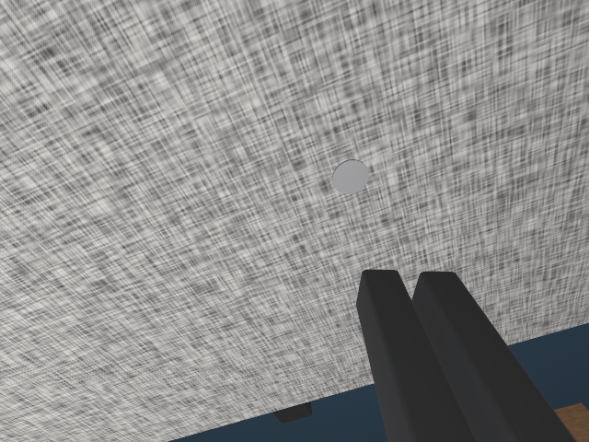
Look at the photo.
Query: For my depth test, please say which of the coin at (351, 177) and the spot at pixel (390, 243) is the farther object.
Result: The spot at pixel (390, 243) is farther.
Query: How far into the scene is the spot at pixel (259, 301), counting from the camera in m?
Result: About 0.270 meters.
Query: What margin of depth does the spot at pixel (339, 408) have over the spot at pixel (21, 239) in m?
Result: Roughly 1.656 meters farther from the camera.
